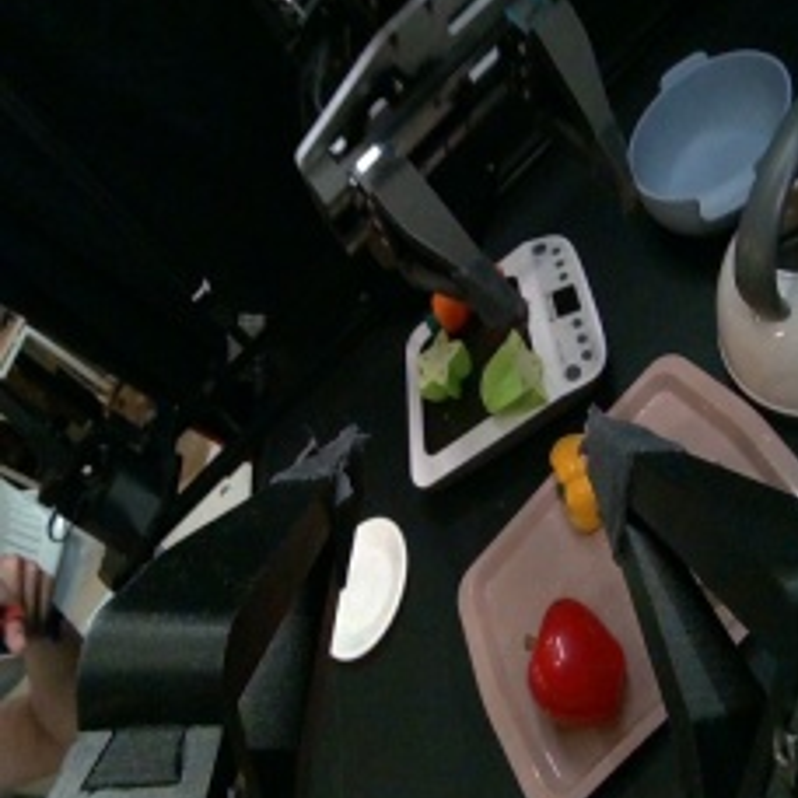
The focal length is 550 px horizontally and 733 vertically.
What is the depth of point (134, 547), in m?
0.778
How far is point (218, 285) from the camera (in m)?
0.827
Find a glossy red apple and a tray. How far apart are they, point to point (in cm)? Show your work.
Glossy red apple: pixel (575, 670), depth ≈ 31.6 cm
Tray: pixel (537, 561), depth ≈ 41.9 cm
Gap across the image ≈ 2.2 cm
Depth gap = 41.9 − 31.6 = 10.3 cm
Straight-line distance = √(gap across the image² + depth gap²) = √(2.2² + 10.3²) = 10.5 cm
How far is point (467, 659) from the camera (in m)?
0.421
